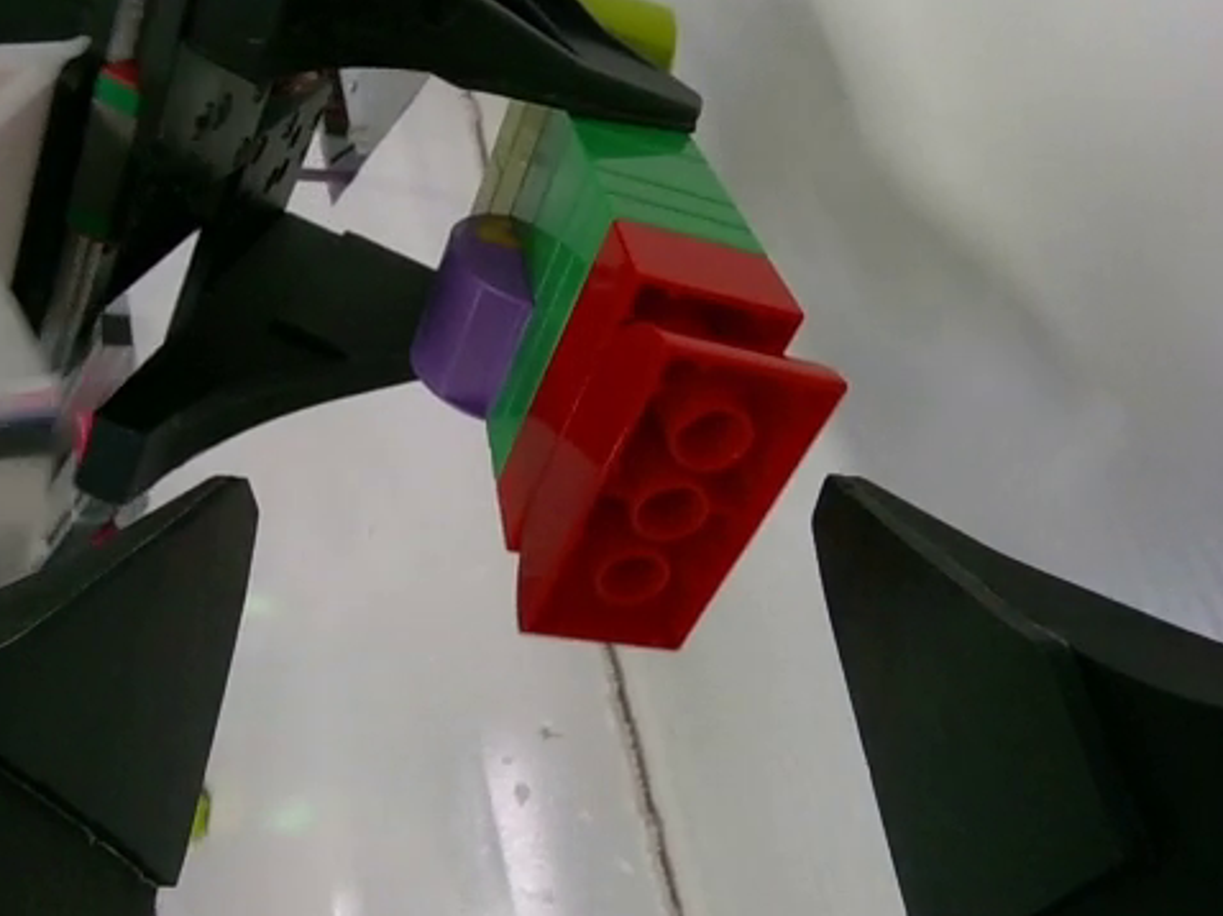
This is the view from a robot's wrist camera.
What does the purple brick measure lengthwise? about 4.3 centimeters
